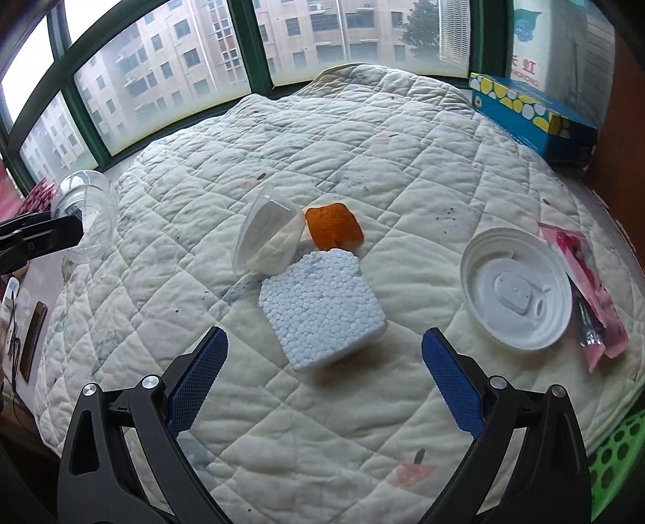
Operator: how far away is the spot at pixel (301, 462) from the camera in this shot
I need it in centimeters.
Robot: 10.2 centimeters
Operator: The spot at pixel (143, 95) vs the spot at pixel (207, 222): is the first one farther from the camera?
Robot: Yes
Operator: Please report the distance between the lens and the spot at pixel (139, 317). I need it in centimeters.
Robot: 17.9 centimeters
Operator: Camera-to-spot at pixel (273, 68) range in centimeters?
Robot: 47.6 centimeters
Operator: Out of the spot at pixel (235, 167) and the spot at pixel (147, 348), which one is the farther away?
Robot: The spot at pixel (235, 167)
